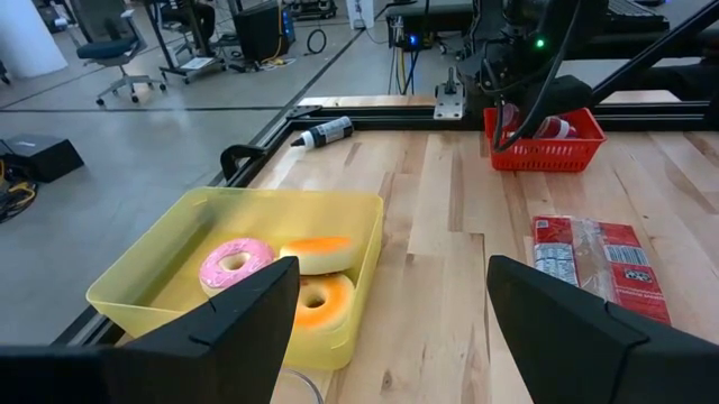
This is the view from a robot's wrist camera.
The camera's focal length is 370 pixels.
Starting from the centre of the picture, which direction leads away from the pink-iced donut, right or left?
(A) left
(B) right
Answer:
(B) right
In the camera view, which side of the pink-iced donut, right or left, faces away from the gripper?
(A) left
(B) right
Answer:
(A) left
